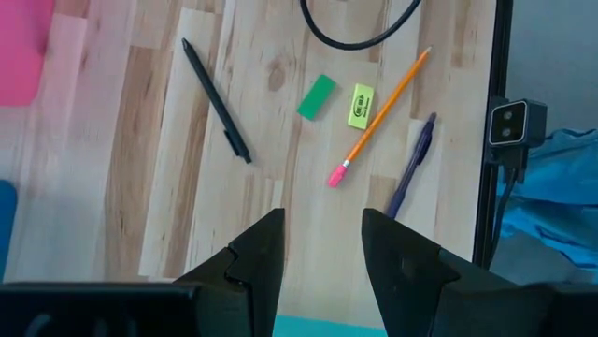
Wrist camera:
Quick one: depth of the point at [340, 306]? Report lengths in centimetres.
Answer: About 32.8 cm from the camera.
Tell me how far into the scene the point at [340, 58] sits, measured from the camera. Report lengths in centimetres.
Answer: Somewhere near 33.7 cm.
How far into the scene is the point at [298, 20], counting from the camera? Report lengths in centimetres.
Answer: Estimated at 33.2 cm.
